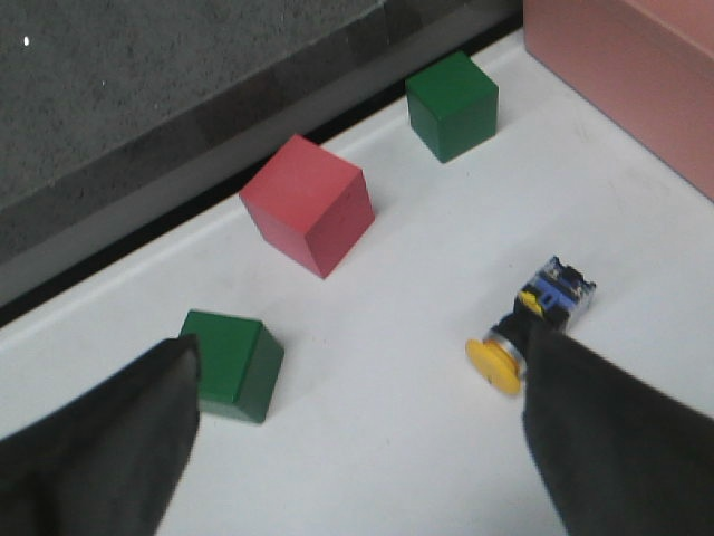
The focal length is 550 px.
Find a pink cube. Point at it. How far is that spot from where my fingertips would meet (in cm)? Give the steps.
Where the fingertips would meet: pixel (355, 402), depth ≈ 11.6 cm
Pink cube: pixel (308, 206), depth ≈ 33.7 cm
Ahead = object depth − fingertip depth = 33.7 − 11.6 = 22.1 cm
Right of the fingertips ≈ -3.0 cm
Down from the fingertips ≈ -5.7 cm
Distance = √(ahead² + right² + down²) = √(22.1² + (-3.0)² + (-5.7)²) = 23.0 cm
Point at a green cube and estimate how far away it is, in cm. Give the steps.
Location: (452, 97)
Opposite edges: (412, 128), (493, 83)
Size in the image = √((493 − 412)² + (128 − 83)²) = 93 px
Real size ≈ 6.9 cm
Depth = focal length × real size / size in the image = 550 × 6.9 / 93 = 40.8 cm
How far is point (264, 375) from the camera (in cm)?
32.7
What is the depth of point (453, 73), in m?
0.384
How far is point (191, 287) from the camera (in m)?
0.393
